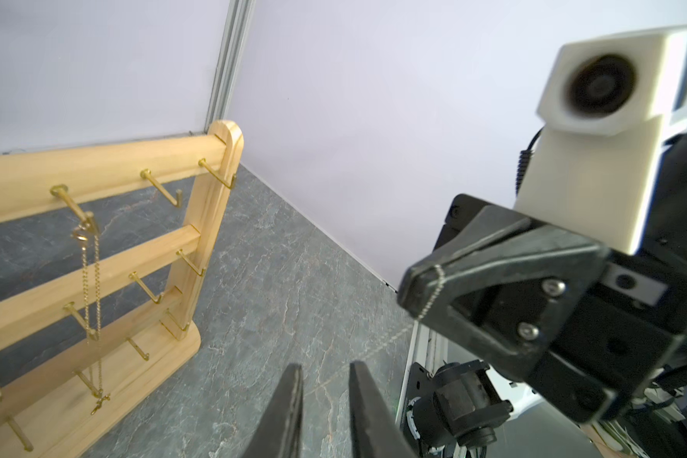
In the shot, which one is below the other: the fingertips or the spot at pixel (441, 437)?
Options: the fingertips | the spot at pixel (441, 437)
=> the spot at pixel (441, 437)
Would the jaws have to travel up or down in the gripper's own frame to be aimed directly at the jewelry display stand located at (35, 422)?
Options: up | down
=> down
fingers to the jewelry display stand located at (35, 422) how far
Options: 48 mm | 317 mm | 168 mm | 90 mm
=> 317 mm
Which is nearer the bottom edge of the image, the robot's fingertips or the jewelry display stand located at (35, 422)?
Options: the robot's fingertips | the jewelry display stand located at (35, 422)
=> the jewelry display stand located at (35, 422)
